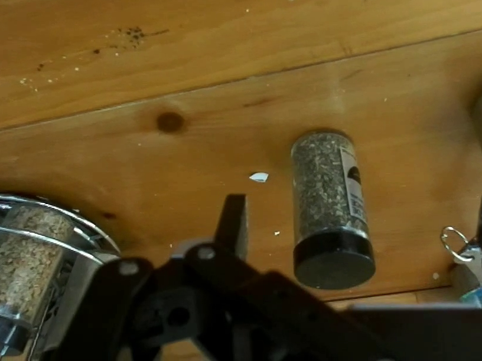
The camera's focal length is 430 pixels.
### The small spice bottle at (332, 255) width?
1.6 in

